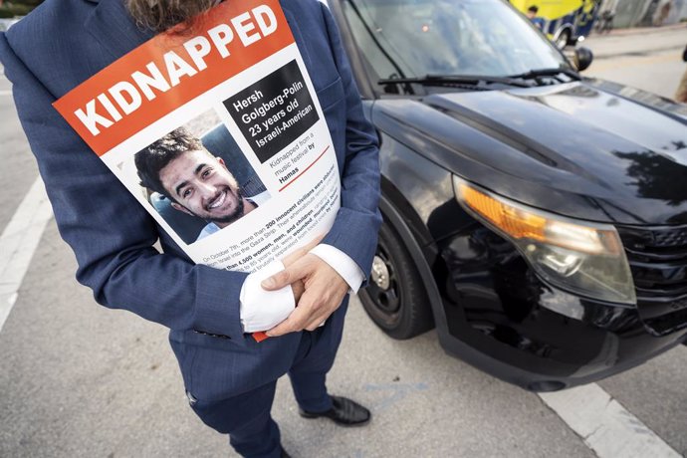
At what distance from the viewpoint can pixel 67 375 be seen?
2014mm

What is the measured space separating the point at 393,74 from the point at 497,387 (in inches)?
70.3

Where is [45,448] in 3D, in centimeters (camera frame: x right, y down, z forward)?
(-142, 104, 170)

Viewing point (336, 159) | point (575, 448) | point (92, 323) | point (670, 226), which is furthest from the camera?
point (92, 323)

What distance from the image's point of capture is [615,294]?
1250 mm

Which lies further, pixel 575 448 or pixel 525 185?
pixel 575 448

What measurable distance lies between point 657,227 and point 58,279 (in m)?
3.62

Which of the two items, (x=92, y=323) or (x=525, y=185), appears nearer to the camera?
(x=525, y=185)

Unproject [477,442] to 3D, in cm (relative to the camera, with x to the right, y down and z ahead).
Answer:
(62, 98, 165)

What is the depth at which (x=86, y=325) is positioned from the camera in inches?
91.3

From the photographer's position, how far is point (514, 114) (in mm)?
1711

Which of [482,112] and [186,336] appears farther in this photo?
[482,112]

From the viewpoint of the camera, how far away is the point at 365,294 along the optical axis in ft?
7.30

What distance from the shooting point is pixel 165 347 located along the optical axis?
2.14 meters

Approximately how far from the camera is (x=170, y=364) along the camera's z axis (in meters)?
2.05

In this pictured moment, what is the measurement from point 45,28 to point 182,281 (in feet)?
1.69

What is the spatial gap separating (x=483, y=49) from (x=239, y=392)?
2339 mm

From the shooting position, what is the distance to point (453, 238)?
1.47m

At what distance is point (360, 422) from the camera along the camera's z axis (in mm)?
1729

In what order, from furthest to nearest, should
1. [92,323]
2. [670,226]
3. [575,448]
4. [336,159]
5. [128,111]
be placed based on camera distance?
[92,323], [575,448], [670,226], [336,159], [128,111]

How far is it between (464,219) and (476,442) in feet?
3.44

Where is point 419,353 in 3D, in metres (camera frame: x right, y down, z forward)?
(0.44, 0.72, 2.05)

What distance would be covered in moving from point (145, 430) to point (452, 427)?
4.85 feet
